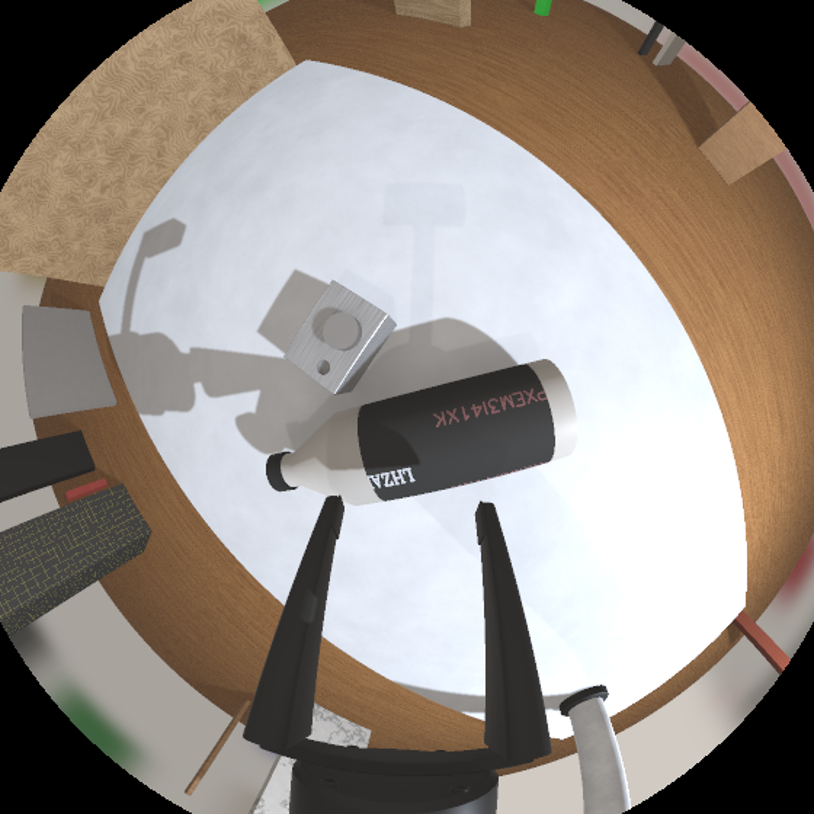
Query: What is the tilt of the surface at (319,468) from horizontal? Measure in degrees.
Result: 27°
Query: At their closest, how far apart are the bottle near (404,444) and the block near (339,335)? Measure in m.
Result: 0.01m
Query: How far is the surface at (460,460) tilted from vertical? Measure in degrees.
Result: 76°
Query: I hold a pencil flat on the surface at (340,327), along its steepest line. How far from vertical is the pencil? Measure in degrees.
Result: 90°
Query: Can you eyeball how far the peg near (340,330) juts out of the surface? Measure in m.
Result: 0.01m
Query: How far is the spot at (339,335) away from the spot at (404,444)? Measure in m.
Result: 0.08m
